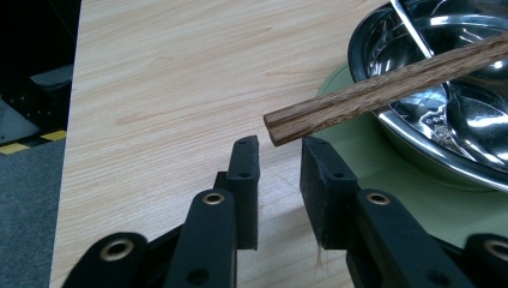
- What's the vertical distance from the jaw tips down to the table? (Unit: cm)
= 3.9
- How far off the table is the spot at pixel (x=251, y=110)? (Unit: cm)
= 0.0
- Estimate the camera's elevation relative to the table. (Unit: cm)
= 13.7
